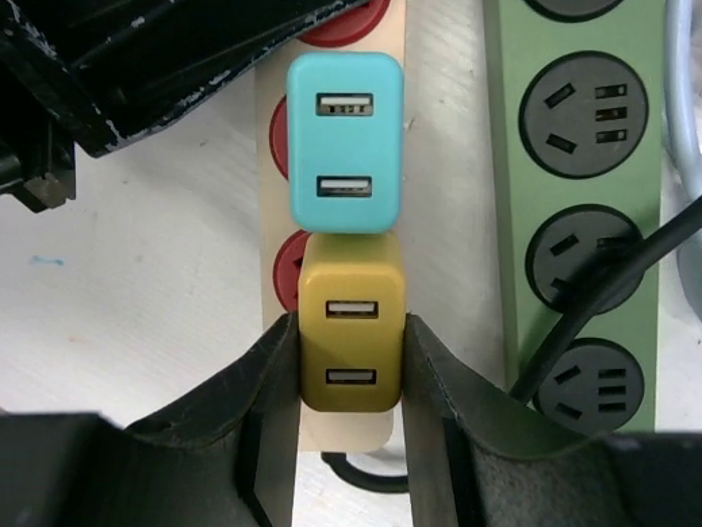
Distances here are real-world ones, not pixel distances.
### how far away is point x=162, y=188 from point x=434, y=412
165 mm

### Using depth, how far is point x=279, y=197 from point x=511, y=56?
84 mm

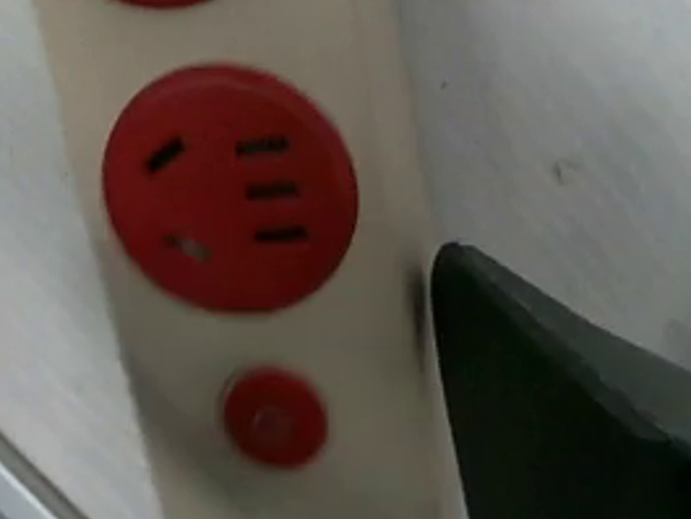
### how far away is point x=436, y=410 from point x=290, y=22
60 mm

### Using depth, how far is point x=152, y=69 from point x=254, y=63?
13 mm

